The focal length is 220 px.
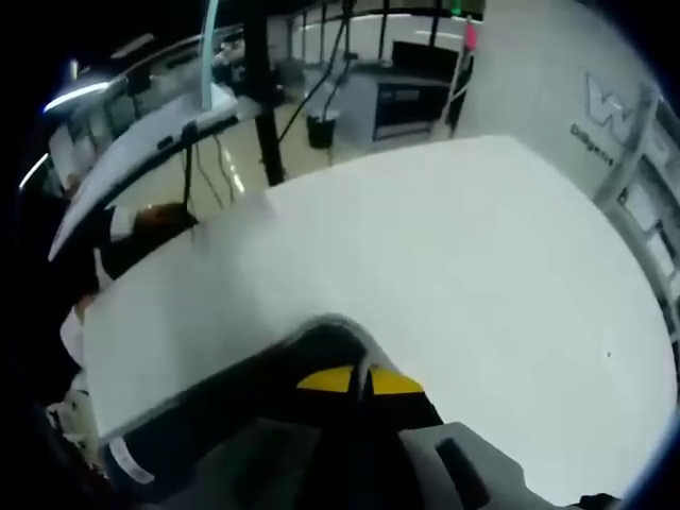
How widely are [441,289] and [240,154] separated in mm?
2053

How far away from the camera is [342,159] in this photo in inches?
69.10

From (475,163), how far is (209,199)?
1681 millimetres

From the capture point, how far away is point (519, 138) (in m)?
1.55

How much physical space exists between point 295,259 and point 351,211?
3.33 inches

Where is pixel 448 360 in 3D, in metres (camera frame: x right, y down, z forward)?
(0.074, 0.074, 0.155)

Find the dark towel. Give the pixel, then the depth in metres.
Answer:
(308, 356), 0.126 metres

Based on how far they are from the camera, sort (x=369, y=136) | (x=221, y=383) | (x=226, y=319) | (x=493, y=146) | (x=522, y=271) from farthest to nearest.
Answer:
(x=369, y=136)
(x=493, y=146)
(x=522, y=271)
(x=226, y=319)
(x=221, y=383)

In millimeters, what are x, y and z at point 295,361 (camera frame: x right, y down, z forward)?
(-35, 57, 123)

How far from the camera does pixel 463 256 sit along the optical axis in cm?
21.7

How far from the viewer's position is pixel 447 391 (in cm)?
14.0

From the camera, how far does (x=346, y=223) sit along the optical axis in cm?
23.3

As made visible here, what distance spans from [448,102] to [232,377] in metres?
2.55

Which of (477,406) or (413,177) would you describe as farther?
(413,177)

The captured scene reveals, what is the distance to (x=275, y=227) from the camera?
0.23 metres

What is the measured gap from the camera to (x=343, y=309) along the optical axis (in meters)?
0.18

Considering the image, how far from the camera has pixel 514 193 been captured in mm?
312

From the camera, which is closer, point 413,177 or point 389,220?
point 389,220
